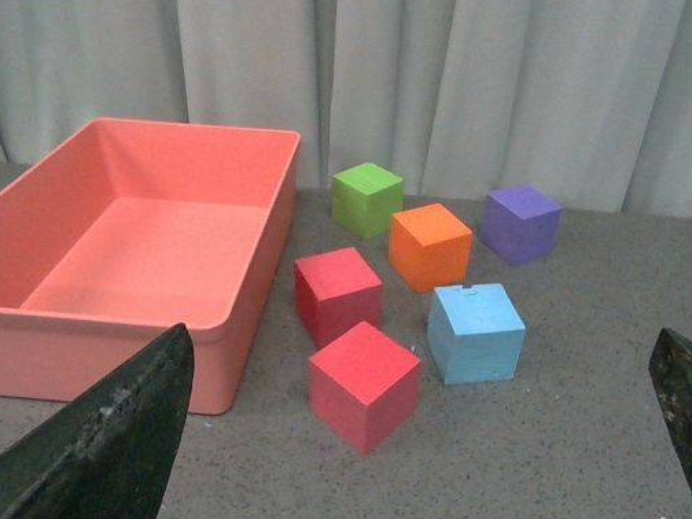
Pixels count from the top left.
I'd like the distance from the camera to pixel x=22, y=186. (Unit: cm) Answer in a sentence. From where the picture was taken, pixel x=22, y=186 is about 51.5 centimetres away.
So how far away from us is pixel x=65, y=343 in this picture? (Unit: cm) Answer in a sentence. The camera is separated from pixel x=65, y=343 by 38.6 centimetres.
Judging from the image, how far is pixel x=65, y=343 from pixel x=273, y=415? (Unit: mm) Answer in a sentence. The real-world distance between pixel x=65, y=343 and pixel x=273, y=415 is approximately 158 millimetres.
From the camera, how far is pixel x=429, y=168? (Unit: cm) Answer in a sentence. From where the picture was taken, pixel x=429, y=168 is about 69.8 centimetres away.
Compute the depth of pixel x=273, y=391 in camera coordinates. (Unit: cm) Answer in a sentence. The distance between the lens and pixel x=273, y=391 is 44.8 centimetres.
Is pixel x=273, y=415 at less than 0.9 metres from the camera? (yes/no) yes
